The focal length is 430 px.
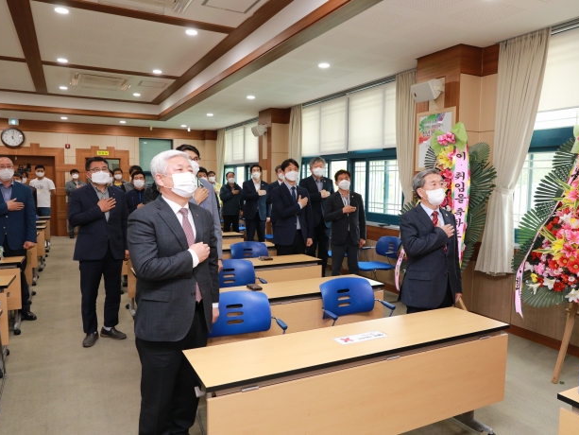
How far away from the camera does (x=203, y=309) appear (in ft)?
7.40

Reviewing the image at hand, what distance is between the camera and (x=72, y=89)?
858cm

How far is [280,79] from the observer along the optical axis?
20.8 feet

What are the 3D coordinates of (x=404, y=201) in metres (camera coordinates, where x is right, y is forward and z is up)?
(1.62, 5.97, 0.22)

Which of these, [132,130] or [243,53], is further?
[132,130]

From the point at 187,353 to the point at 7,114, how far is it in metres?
10.9

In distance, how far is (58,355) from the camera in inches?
151

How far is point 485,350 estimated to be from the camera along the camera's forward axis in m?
2.45

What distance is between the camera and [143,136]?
40.8 ft

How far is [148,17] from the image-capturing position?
468 cm

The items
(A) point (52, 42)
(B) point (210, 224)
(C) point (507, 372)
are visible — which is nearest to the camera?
(B) point (210, 224)

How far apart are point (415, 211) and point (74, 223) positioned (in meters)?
2.87

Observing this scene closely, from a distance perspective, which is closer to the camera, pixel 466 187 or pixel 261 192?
pixel 466 187

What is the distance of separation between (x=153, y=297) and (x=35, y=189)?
10135mm

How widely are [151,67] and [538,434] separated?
263 inches

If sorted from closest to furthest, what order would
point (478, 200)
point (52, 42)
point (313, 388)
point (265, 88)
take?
point (313, 388), point (478, 200), point (52, 42), point (265, 88)

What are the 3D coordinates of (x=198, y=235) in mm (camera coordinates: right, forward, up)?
(-468, 2212, -95)

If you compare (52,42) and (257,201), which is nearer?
(52,42)

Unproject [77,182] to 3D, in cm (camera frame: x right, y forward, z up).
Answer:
(-542, 1105, 88)

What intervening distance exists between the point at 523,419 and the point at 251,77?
5.20 meters

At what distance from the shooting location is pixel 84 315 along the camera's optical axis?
4.04 m

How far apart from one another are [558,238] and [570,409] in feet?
5.80

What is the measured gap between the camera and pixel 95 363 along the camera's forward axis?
3665mm
